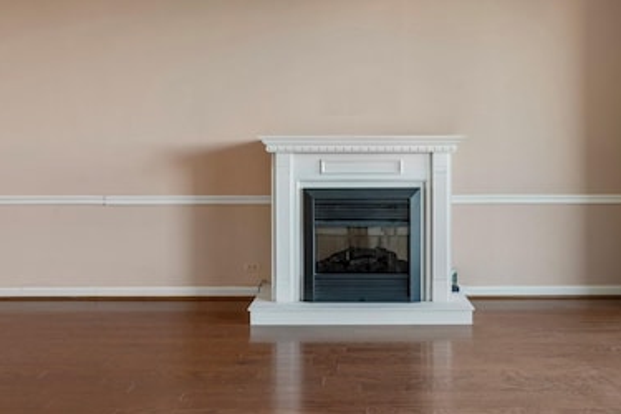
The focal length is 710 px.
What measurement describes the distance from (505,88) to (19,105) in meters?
3.85

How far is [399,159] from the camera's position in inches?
197

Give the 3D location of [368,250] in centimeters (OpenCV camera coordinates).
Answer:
(42, 31, 509)

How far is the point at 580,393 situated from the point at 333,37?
3291 millimetres

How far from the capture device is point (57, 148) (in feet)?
18.8

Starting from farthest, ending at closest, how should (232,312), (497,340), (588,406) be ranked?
(232,312)
(497,340)
(588,406)

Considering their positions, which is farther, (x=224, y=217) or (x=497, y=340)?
(x=224, y=217)

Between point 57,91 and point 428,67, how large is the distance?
2939 mm

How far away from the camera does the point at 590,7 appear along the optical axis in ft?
17.7

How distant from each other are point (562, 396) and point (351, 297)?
1.92 metres

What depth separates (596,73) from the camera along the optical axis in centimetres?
543

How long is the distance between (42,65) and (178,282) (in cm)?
202

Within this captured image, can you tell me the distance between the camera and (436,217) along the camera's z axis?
196 inches

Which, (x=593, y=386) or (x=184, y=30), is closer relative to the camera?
(x=593, y=386)

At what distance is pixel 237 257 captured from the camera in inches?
225

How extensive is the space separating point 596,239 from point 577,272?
1.02 ft

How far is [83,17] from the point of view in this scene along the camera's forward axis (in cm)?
565

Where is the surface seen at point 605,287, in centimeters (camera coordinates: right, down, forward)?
(236, 65, 556)

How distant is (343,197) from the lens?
5051mm

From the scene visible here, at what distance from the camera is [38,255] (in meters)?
5.80

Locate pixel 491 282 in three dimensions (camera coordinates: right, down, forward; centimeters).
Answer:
(145, 60, 561)

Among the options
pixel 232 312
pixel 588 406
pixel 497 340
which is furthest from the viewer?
pixel 232 312

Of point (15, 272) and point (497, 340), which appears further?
point (15, 272)
